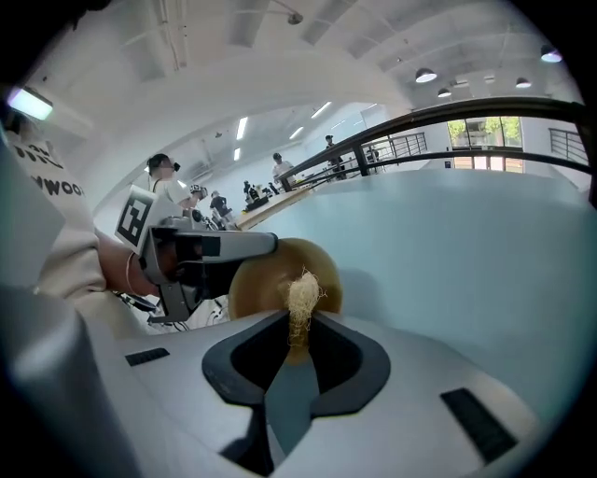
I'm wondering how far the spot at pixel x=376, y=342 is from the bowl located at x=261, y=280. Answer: Looks like 13 centimetres.
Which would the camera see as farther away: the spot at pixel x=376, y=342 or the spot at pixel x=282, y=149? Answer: The spot at pixel x=282, y=149 is farther.
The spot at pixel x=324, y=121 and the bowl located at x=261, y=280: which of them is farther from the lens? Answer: I'd go with the spot at pixel x=324, y=121.
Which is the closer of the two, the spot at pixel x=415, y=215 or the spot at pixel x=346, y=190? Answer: I'd say the spot at pixel x=415, y=215.
